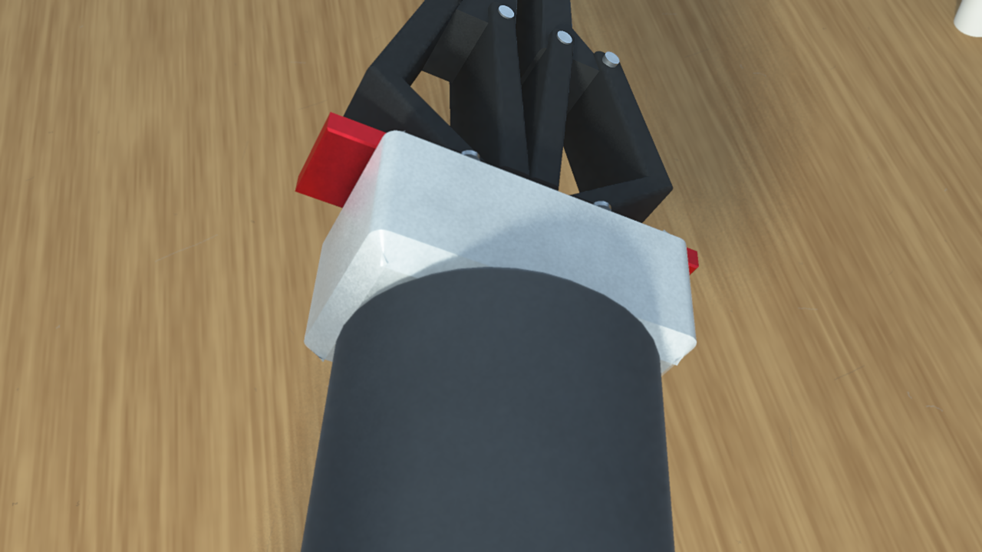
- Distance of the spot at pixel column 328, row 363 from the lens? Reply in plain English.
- The scene depth at the spot at pixel column 328, row 363 is 578 millimetres.
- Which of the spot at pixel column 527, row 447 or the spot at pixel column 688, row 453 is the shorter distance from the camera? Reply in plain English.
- In the depth comparison of the spot at pixel column 527, row 447 and the spot at pixel column 688, row 453, the closer one is the spot at pixel column 527, row 447.
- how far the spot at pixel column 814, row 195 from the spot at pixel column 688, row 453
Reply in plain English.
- The distance separating the spot at pixel column 814, row 195 and the spot at pixel column 688, row 453 is roughly 208 millimetres.
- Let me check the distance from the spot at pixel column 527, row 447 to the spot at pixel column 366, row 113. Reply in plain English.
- The distance from the spot at pixel column 527, row 447 to the spot at pixel column 366, row 113 is 108 millimetres.
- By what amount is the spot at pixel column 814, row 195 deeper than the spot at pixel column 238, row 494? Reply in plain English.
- The distance from the camera to the spot at pixel column 814, row 195 exceeds that to the spot at pixel column 238, row 494 by 123 millimetres.
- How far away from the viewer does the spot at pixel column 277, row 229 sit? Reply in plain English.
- In camera coordinates, the spot at pixel column 277, row 229 has a depth of 639 millimetres.
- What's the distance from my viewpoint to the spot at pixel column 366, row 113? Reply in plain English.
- The spot at pixel column 366, row 113 has a depth from the camera of 248 millimetres.
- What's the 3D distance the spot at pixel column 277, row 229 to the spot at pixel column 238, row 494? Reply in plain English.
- The distance separating the spot at pixel column 277, row 229 and the spot at pixel column 238, row 494 is roughly 178 millimetres.
